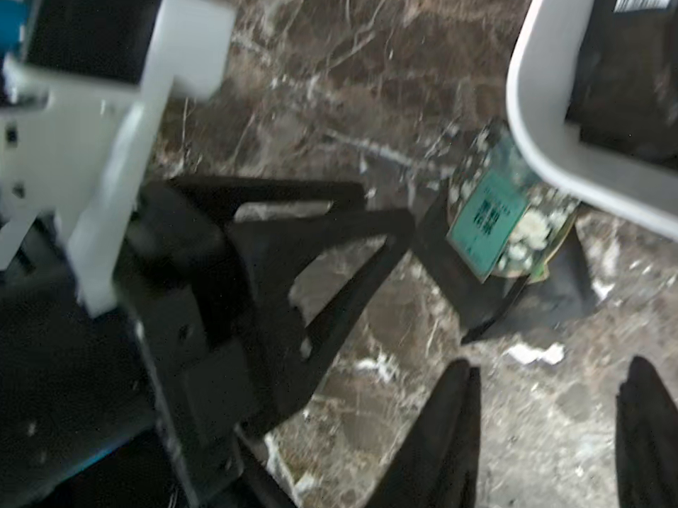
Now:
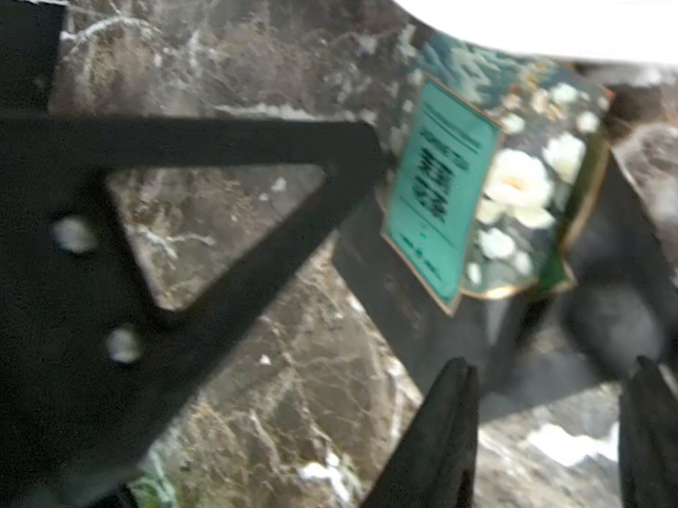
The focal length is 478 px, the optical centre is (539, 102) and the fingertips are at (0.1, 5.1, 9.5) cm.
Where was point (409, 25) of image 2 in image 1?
[485, 130]
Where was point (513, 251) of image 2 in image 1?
[524, 257]
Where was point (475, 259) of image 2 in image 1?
[503, 257]
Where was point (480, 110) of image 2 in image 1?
[520, 189]
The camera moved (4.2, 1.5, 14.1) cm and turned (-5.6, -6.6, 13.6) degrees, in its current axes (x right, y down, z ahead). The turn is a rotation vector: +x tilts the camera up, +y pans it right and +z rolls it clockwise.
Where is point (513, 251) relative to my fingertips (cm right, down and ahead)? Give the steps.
Same point in image 1: (524, 257)
Lens distortion: small
Corrected for the turn = (524, 257) rotated by (5.6, 6.6, -13.6) degrees = (609, 201)
Shift in x = 609 − 513 = 96 px
Pixels from centre = 609 − 539 = 70 px
Depth = (focal length × move right − pixels from centre × move ahead) ÷ shift = (478 × 4.2 − 70 × 14.1) ÷ 96 = (2007.6 − 987) ÷ 96 = 1020.6 ÷ 96 = 10.6 cm
Right of the camera ≈ -0.6 cm
Down from the camera ≈ 3.1 cm
From the fingertips = (right, down, depth) − fingertips = (-0.6, 3.1, 10.6) − (0.1, 5.1, 9.5) = (-0.7, -2.0, 1.1) cm
If I closed now, would that point be between the fingertips? no
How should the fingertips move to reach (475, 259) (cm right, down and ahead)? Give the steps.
Same point in image 1: (503, 257)
Lens distortion: small
Corrected for the turn = (503, 257) rotated by (5.6, 6.6, -13.6) degrees = (589, 205)
Shift in x = 589 − 475 = 114 px
Pixels from centre = 589 − 539 = 50 px
Depth = (focal length × move right − pixels from centre × move ahead) ÷ shift = (478 × 4.2 − 50 × 14.1) ÷ 114 = (2007.6 − 705) ÷ 114 = 1302.6 ÷ 114 = 11.4 cm
Right of the camera ≈ -1.5 cm
Down from the camera ≈ 3.5 cm
From the fingertips = (right, down, depth) − fingertips = (-1.5, 3.5, 11.4) − (0.1, 5.1, 9.5) = (-1.6, -1.6, 1.9) cm
If I closed now, would that point be between the fingertips? no
